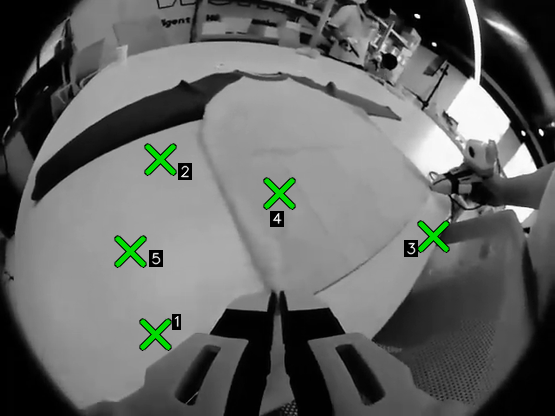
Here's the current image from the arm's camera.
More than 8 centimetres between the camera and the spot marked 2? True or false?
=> True
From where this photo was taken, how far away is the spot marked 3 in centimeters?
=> Approximately 22 centimetres.
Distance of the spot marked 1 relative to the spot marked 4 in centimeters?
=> I get 16 centimetres.
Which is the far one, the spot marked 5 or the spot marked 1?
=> The spot marked 5 is the farther one.
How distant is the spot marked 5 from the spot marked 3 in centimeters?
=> About 38 centimetres.
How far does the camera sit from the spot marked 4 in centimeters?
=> Estimated at 17 centimetres.
